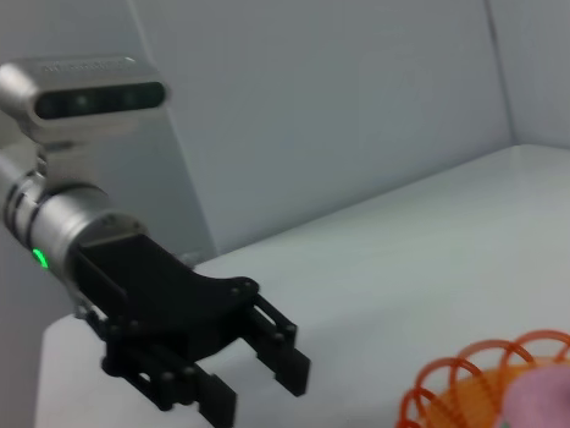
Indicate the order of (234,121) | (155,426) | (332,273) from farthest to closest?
(234,121)
(332,273)
(155,426)

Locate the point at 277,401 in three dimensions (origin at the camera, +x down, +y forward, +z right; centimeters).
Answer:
(12.1, 48.0, -0.5)

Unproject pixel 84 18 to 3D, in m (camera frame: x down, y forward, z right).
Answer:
(-0.235, 0.903, -0.241)

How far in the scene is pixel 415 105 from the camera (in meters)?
0.881

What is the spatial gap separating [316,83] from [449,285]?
1.165 ft

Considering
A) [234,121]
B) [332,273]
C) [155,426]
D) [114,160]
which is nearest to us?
[155,426]

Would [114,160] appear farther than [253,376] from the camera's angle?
Yes

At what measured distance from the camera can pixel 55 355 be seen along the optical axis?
691 millimetres

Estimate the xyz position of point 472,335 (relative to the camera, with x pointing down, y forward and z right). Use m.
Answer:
(0.080, 0.484, 0.123)

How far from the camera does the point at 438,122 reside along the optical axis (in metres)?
0.894

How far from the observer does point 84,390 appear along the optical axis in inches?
23.32

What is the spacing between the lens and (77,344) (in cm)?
70.3

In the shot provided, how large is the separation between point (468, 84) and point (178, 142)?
0.355 meters

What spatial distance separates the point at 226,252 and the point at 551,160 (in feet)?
1.230

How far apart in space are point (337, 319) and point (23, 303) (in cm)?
73.9

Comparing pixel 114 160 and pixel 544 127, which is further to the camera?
pixel 114 160

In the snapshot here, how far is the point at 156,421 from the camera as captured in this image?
0.505m

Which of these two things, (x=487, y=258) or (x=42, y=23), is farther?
(x=42, y=23)

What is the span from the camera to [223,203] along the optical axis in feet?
2.778

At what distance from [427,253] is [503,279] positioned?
0.104 m

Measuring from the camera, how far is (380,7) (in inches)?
33.35

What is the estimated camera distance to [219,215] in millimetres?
849

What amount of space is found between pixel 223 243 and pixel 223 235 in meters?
0.010
